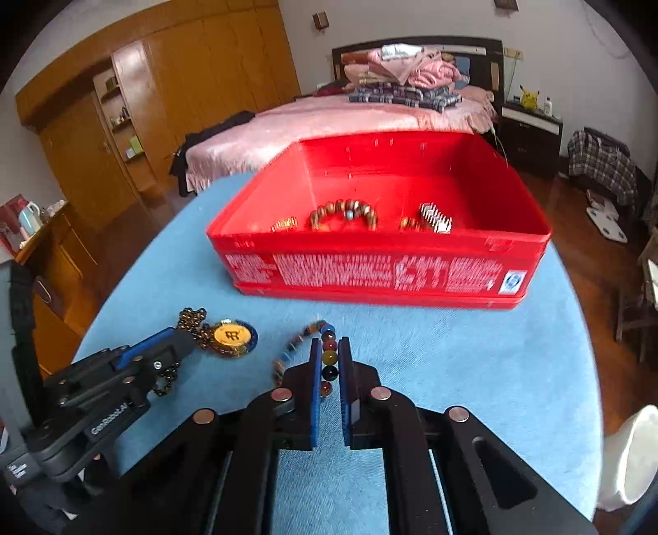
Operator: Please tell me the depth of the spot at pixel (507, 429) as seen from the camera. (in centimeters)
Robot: Around 10.2 centimeters.
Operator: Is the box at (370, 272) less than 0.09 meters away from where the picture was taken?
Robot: No.
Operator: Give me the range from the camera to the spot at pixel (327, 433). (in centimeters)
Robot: Estimated at 12.9 centimeters.
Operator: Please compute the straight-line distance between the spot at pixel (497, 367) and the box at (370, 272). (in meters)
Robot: Estimated: 0.107 meters.
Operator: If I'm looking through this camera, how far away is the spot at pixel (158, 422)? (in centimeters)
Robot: Depth: 14.2 centimeters.
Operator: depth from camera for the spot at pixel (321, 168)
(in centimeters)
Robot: Close to 34.2 centimeters.
